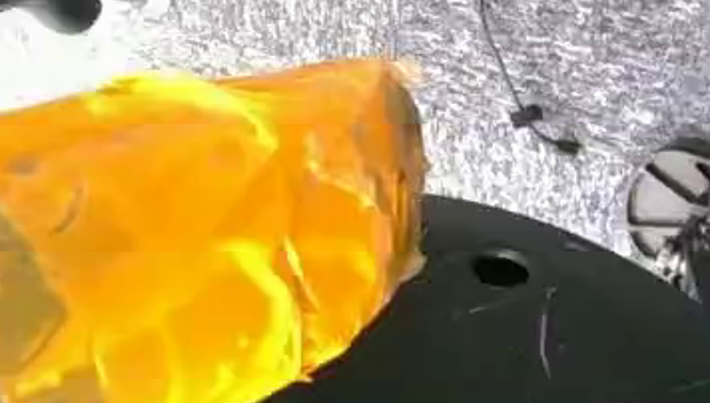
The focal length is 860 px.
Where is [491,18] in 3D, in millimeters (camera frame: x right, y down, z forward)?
(88, -123, 596)

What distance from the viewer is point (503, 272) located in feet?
0.41

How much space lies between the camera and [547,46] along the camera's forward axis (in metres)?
0.58

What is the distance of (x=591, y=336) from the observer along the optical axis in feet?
0.38

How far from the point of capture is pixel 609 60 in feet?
1.85

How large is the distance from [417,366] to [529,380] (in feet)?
0.04

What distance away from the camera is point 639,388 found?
0.354 ft

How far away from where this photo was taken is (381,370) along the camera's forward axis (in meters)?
0.11

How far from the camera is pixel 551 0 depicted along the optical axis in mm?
567

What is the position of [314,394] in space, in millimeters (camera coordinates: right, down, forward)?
(-5, 23, 104)

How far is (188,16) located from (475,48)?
271 mm

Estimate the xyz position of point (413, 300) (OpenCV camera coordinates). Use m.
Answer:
(0.007, 0.013, 0.118)

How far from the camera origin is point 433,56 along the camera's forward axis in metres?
0.64

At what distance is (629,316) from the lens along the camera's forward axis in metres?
0.12
